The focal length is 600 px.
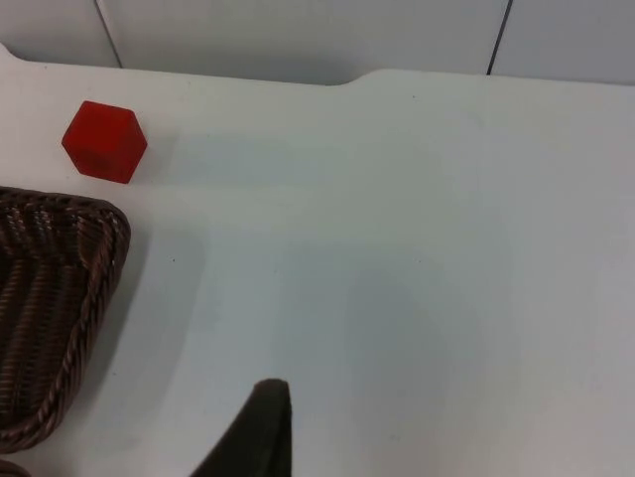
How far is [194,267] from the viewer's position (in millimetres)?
521

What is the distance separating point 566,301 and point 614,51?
0.849ft

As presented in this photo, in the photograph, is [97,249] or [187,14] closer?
[97,249]

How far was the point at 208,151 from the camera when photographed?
1.912 ft

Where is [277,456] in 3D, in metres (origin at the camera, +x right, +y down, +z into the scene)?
(-0.006, 0.029, 0.087)

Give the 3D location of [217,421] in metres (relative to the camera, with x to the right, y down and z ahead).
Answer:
(-0.074, 0.125, 0.457)

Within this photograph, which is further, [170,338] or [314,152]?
[314,152]

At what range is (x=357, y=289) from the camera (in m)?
0.507

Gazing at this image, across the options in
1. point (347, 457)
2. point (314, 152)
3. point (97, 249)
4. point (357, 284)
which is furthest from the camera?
point (314, 152)

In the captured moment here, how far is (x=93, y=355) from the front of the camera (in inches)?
19.13

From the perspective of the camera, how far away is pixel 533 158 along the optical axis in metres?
0.570

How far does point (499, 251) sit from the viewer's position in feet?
1.712

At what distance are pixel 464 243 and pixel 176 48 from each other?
367 mm

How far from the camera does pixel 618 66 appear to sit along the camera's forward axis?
0.595 meters

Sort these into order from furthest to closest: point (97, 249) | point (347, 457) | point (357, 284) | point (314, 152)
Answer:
1. point (314, 152)
2. point (357, 284)
3. point (97, 249)
4. point (347, 457)

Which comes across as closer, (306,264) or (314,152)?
(306,264)

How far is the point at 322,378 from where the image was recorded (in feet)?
1.545

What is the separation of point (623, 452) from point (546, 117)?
0.316 meters

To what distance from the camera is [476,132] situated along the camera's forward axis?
58.6 cm

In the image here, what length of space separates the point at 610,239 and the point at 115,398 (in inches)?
16.89

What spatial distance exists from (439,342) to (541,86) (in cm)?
30.0

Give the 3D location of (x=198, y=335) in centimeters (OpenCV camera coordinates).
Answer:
(-9.5, 6.5, 49.1)

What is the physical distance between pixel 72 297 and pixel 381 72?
0.371 m
